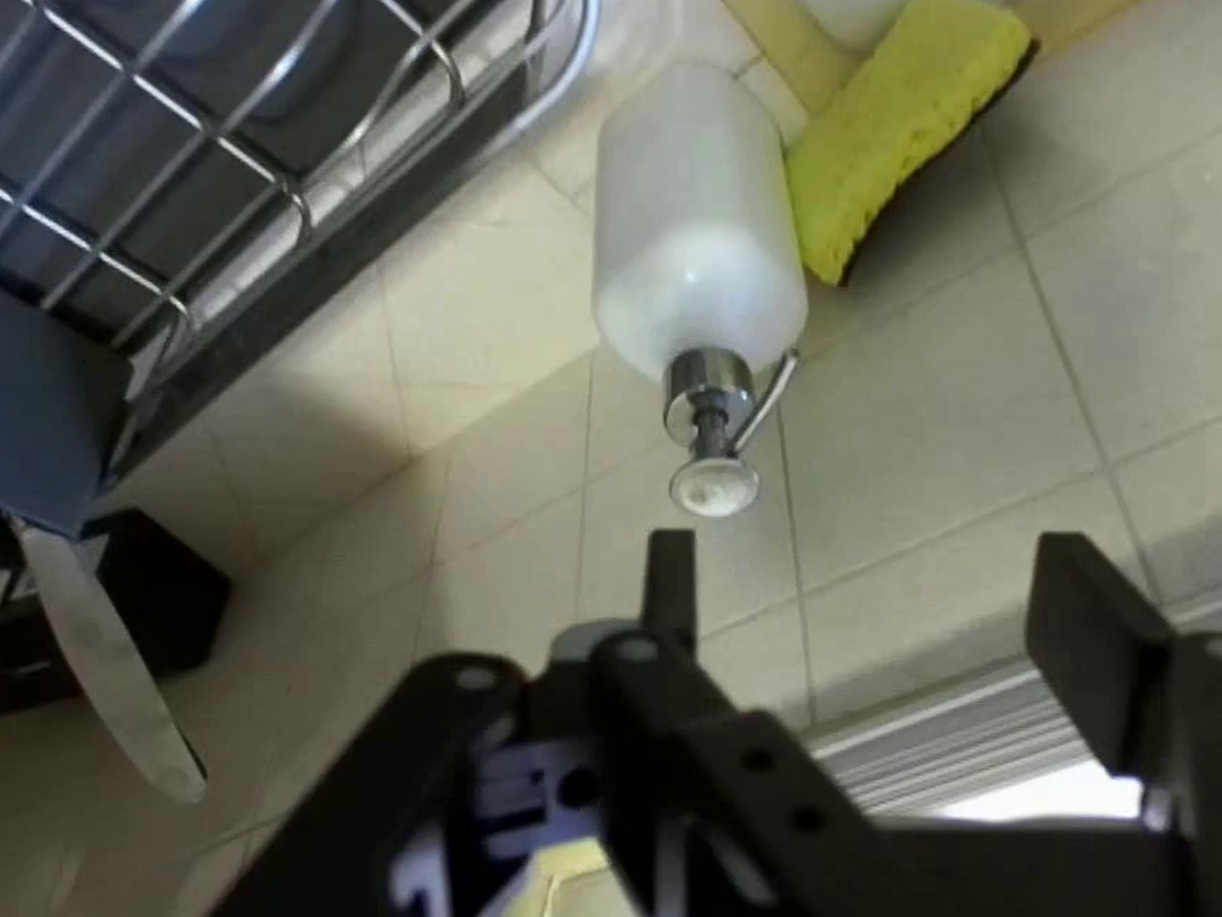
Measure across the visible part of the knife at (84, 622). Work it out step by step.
Real span ~ 12.3 cm
Edge pixels: (30, 525), (184, 803)
Span in the image = sqrt((184 - 30)**2 + (803 - 525)**2) = 318 px
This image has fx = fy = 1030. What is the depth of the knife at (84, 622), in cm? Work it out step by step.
Distance = focal length * real span / span in the image = 1030 * 12.3 / 318 = 39.8 cm
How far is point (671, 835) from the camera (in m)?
0.10
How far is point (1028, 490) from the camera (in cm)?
32.0
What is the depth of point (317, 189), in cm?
41.2
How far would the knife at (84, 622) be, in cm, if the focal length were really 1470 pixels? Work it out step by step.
Distance = focal length * real span / span in the image = 1470 * 12.3 / 318 = 56.9 cm
